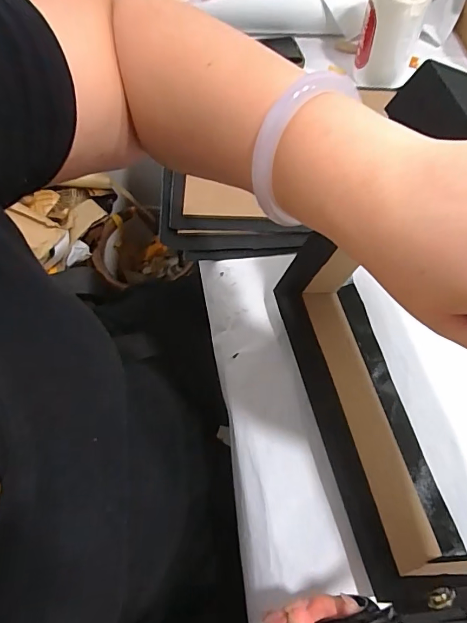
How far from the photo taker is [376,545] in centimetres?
30.9

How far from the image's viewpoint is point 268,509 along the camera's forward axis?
1.188 ft

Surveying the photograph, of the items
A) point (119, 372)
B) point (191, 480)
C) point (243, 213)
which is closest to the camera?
point (119, 372)

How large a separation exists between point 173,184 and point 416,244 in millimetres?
388

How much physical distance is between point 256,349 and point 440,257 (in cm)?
28.6

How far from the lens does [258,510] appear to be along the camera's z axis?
1.200 feet

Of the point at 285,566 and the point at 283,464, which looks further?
the point at 283,464

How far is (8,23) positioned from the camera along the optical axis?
0.814 feet

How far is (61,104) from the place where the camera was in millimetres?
270

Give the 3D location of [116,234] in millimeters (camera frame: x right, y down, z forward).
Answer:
(-291, -193, 1154)

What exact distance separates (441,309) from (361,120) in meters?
0.102

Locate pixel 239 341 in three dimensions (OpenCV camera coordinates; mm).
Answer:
(13, 36, 447)

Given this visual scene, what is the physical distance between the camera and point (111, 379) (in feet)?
1.021

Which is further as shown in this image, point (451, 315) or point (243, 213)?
point (243, 213)

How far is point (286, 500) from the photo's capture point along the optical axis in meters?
0.363

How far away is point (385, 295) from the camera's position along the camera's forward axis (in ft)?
1.509

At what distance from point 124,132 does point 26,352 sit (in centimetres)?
16.4

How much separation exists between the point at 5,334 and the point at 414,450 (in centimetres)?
35.6

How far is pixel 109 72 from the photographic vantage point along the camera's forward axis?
28.4cm

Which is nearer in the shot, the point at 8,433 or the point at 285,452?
the point at 8,433

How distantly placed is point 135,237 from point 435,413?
0.933 metres

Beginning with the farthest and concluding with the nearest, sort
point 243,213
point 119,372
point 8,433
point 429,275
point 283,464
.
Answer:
point 243,213
point 283,464
point 119,372
point 8,433
point 429,275

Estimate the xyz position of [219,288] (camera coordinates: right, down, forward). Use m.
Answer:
(-0.009, -0.022, 0.487)
